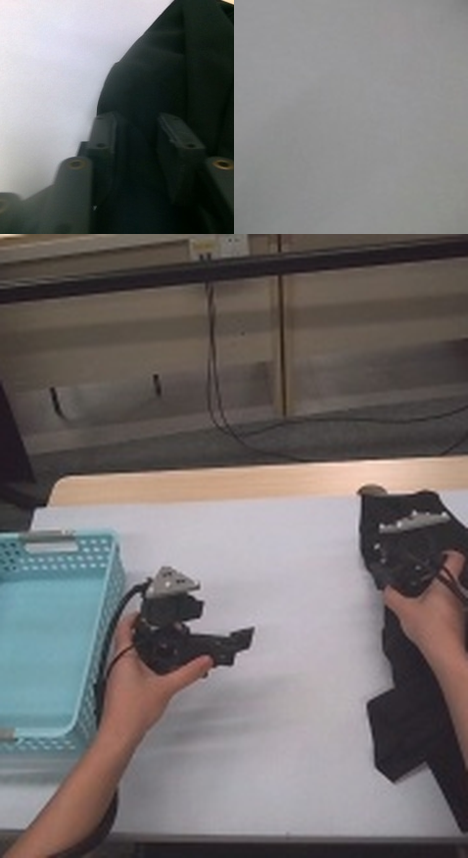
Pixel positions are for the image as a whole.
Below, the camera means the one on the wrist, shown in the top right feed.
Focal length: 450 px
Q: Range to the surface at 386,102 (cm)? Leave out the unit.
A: 20.5
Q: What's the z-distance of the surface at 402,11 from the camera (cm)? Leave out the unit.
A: 24.2
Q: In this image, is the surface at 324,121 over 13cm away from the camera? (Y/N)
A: Y
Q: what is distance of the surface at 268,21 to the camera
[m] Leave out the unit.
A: 0.208
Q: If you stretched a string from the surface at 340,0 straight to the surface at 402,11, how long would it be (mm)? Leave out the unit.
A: 34
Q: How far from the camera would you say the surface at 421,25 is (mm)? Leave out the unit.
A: 241
